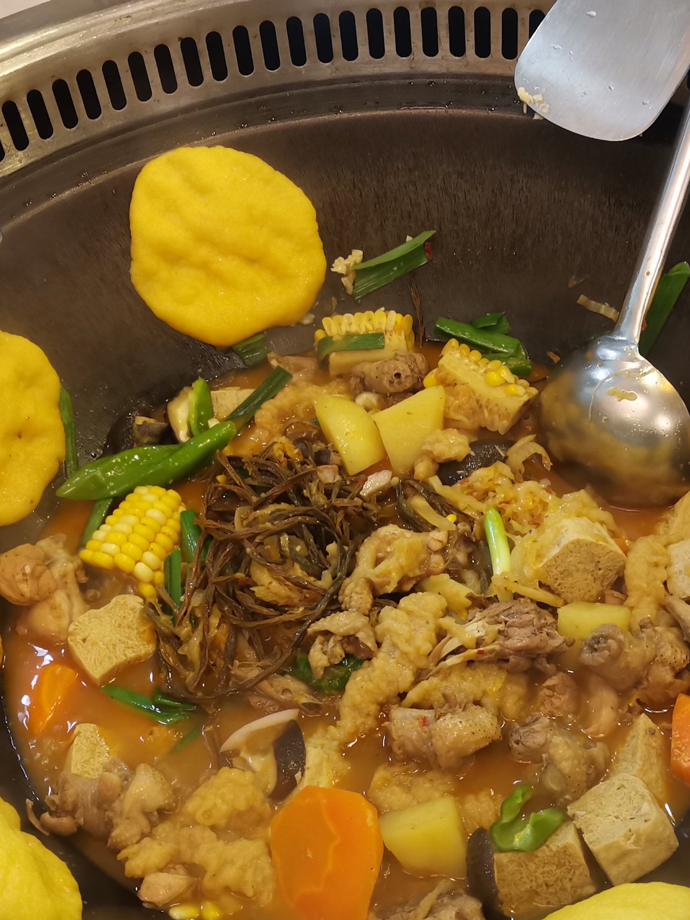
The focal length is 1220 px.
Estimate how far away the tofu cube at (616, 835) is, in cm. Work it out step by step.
Endpoints: (598, 783), (653, 868)
Physical size ≈ 4.8 cm
Apparent size = √((653 - 598)² + (868 - 783)²) = 101 px
Depth = focal length · physical size / apparent size = 1220 · 4.8 / 101 = 58.0 cm
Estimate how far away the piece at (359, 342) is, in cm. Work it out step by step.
Endpoints: (316, 348), (414, 334)
Physical size ≈ 6.6 cm
Apparent size = √((414 - 316)² + (348 - 334)²) = 99 px
Depth = focal length · physical size / apparent size = 1220 · 6.6 / 99 = 81.3 cm
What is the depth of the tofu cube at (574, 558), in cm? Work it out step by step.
Endpoints: (538, 557), (625, 557)
Physical size ≈ 4.7 cm
Apparent size = 625 - 538 = 87 px
Depth = focal length · physical size / apparent size = 1220 · 4.7 / 87 = 65.9 cm
